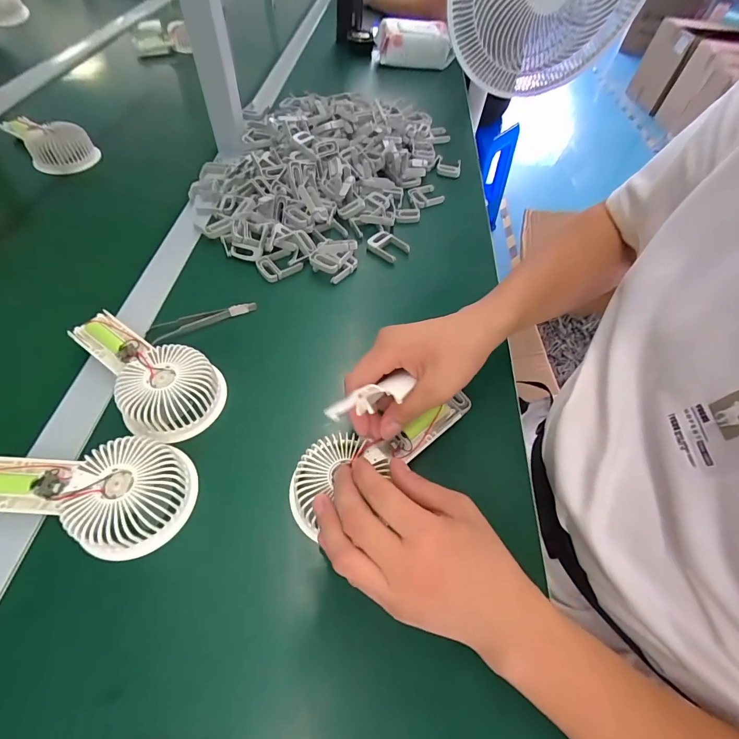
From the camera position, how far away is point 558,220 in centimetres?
110.9

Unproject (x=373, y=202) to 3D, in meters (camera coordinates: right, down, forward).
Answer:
(0.006, -0.241, 0.534)

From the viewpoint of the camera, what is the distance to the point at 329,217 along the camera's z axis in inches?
20.11

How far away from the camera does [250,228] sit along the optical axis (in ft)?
1.599

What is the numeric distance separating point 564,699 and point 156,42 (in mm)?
1314

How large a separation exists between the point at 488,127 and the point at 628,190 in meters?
1.370

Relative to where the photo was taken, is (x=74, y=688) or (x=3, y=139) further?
(x=3, y=139)

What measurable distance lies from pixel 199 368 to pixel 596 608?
0.413 metres

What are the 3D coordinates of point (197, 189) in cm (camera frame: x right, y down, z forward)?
(-24.9, -26.0, 53.7)

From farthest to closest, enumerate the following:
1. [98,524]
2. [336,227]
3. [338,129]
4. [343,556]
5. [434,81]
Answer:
[434,81]
[338,129]
[336,227]
[98,524]
[343,556]

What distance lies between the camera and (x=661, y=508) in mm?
251

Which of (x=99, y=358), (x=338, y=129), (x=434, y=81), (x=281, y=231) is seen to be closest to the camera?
(x=99, y=358)

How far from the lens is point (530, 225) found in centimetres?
110.9

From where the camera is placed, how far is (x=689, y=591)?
0.834ft

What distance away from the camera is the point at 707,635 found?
0.245 meters

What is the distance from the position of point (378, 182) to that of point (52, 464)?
1.674 feet

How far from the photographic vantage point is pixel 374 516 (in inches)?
9.30

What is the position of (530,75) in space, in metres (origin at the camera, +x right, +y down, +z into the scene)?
(0.330, -0.601, 0.759)

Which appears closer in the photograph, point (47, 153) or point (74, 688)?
point (74, 688)

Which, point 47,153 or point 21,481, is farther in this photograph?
point 47,153

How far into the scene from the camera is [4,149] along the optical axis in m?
0.624

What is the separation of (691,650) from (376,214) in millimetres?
534

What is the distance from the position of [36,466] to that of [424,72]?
3.714ft
